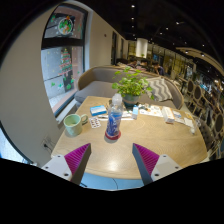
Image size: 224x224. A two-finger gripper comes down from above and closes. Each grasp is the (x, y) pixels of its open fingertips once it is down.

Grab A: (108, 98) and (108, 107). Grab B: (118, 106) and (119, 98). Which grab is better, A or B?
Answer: B

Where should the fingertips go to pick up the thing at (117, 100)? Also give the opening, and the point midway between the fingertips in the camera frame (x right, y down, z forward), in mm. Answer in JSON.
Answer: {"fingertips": [[109, 100], [124, 101]], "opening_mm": 64, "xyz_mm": [18, -42, 353]}

